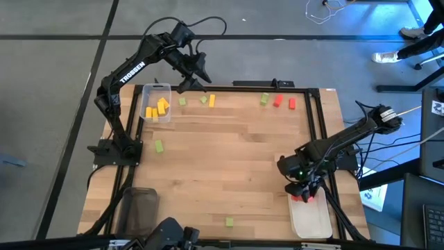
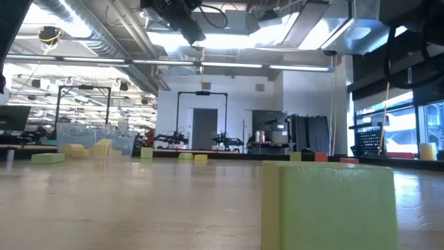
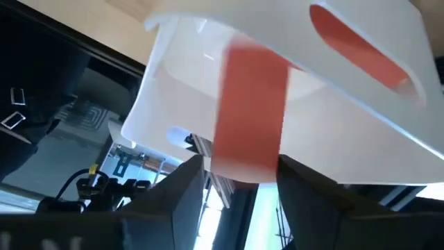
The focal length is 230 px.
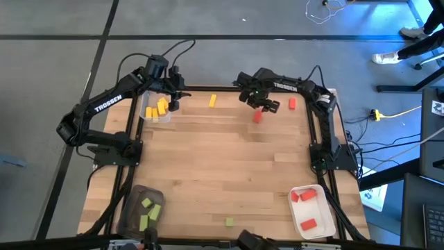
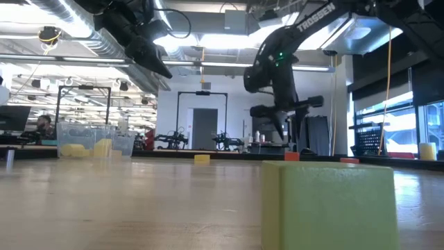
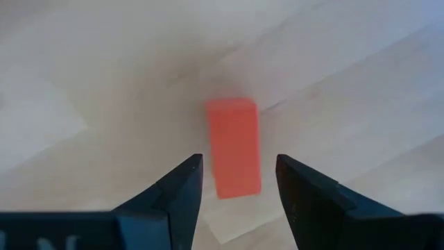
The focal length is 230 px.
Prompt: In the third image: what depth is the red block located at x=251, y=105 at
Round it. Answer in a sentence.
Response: The red block located at x=251, y=105 is at a depth of 10 centimeters.

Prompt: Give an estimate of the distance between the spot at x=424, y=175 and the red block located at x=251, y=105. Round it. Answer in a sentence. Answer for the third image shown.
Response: The distance of the spot at x=424, y=175 from the red block located at x=251, y=105 is about 9 centimeters.

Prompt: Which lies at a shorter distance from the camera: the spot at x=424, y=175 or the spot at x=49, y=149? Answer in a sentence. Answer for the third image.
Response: Comparing the spot at x=424, y=175 and the spot at x=49, y=149, the smaller distance from the camera belongs to the spot at x=424, y=175.

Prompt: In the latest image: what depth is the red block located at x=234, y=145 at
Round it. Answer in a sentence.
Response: From the lens, the red block located at x=234, y=145 is about 13 centimeters away.

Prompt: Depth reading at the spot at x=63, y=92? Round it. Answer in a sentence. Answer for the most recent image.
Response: The spot at x=63, y=92 appears at a camera distance of 14 centimeters.

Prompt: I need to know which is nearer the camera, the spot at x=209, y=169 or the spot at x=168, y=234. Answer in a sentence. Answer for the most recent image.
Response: The nearer to the camera, of the spot at x=209, y=169 and the spot at x=168, y=234, is the spot at x=168, y=234.

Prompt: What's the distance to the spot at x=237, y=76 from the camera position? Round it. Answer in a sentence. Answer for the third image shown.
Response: Measured from the camera, the spot at x=237, y=76 is 10 centimeters away.

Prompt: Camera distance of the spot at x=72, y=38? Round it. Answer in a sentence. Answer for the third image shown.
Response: In camera coordinates, the spot at x=72, y=38 has a depth of 22 centimeters.

